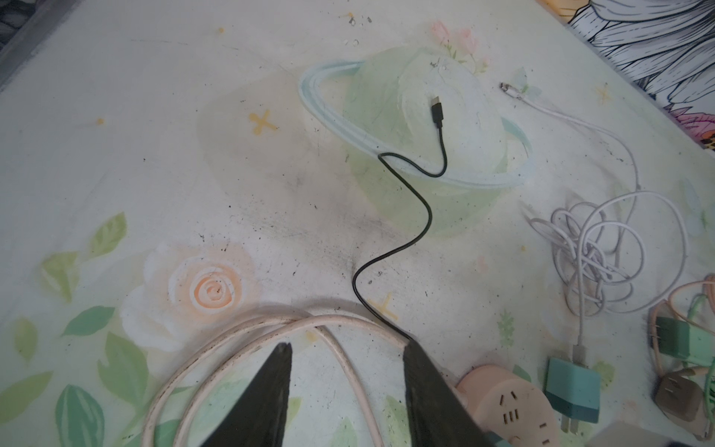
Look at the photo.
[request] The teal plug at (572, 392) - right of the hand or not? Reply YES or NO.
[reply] YES
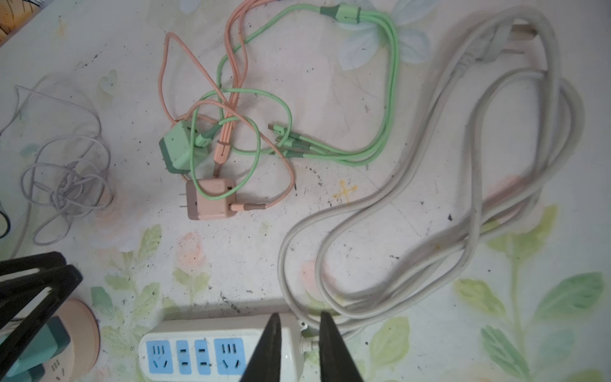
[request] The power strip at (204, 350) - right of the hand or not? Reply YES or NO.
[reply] NO
